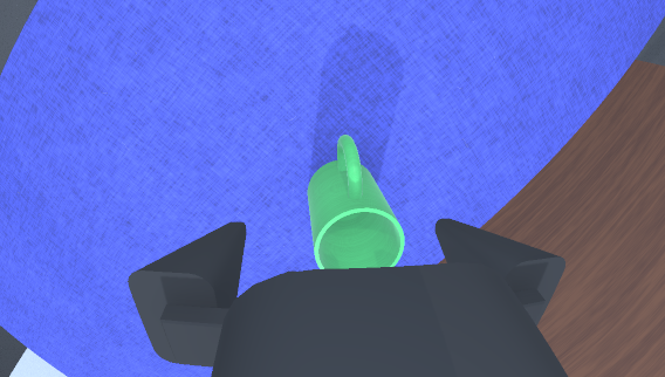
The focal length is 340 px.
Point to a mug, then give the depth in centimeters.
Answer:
(355, 230), 31.9 centimeters

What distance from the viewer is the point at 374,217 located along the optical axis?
1.026 feet

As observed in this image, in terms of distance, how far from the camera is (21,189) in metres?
0.281

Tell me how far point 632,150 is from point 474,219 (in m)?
0.582

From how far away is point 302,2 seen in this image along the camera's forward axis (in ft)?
0.835

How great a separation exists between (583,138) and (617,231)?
30.2 centimetres

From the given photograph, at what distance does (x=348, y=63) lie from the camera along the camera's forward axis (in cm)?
28.1

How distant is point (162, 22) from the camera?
244 mm

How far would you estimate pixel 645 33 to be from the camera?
0.291m

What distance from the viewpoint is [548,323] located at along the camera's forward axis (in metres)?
0.520

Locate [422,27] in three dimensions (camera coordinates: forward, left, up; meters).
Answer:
(0.274, -0.082, 0.141)

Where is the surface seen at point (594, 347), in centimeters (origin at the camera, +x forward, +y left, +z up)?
(42.0, -44.9, -26.3)

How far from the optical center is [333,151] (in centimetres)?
31.2

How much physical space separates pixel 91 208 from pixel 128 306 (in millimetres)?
141
